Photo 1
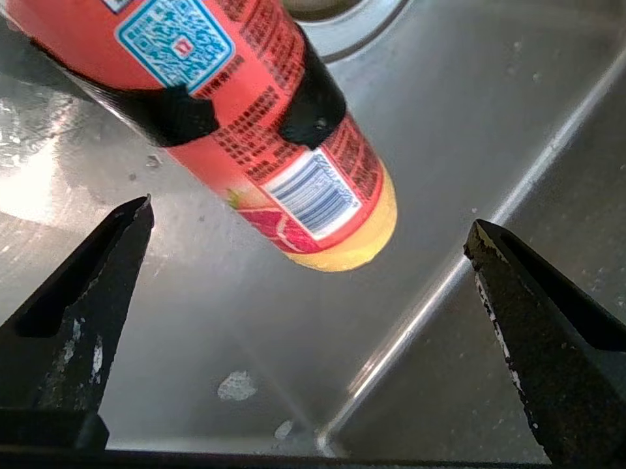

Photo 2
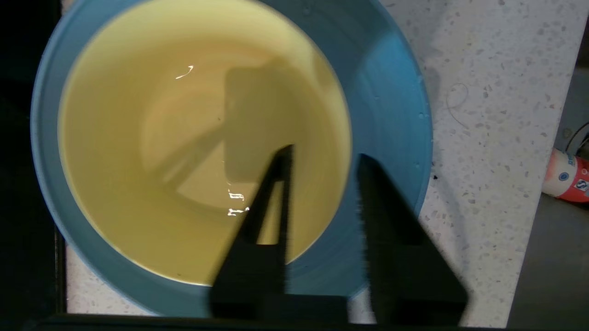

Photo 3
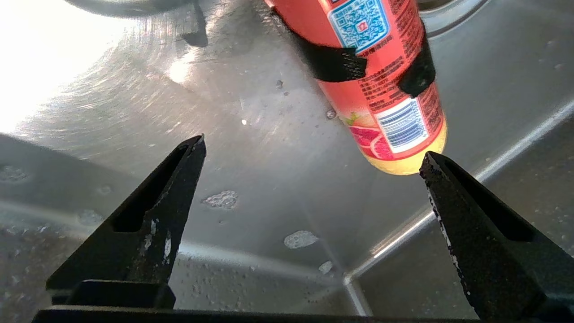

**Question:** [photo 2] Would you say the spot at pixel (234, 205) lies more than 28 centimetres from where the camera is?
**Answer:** No

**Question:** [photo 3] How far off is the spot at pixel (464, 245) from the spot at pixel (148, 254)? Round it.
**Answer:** Roughly 9 centimetres

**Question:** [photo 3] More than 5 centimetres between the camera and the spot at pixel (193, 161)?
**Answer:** Yes

